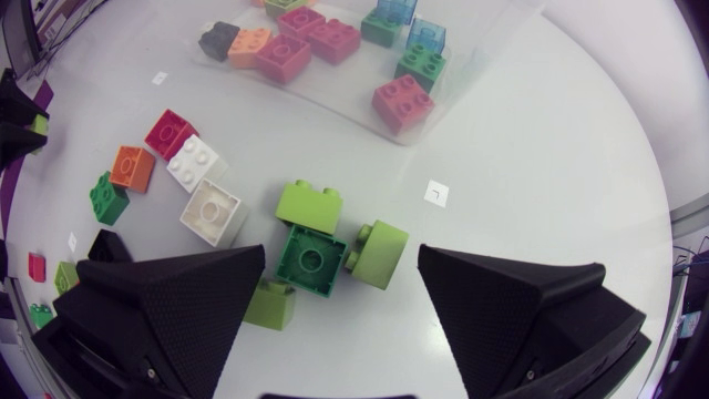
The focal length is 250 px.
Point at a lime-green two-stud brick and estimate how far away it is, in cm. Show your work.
Location: (310, 205)
Edges: (281, 196), (339, 214)
Size in pixels = √((339 − 281)² + (214 − 196)²) = 61 px
Real size ≈ 3.1 cm
Distance = focal length × real size / size in pixels = 250 × 3.1 / 61 = 12.7 cm
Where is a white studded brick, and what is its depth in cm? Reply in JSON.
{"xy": [199, 161], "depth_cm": 14.3}
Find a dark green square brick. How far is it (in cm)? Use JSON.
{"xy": [308, 261], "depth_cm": 13.2}
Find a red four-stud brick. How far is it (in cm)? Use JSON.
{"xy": [401, 102], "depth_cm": 12.7}
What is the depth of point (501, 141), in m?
0.18
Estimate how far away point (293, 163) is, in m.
0.17
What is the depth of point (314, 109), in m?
0.18
